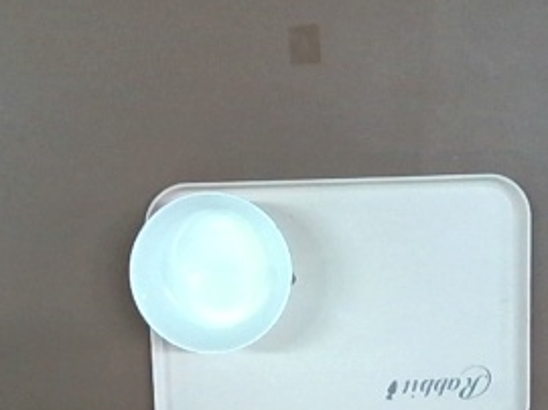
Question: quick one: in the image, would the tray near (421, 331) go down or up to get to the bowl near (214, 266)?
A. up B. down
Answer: A. up

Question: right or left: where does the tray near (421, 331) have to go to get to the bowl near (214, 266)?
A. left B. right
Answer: A. left

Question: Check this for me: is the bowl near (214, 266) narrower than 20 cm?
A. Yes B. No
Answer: A. Yes

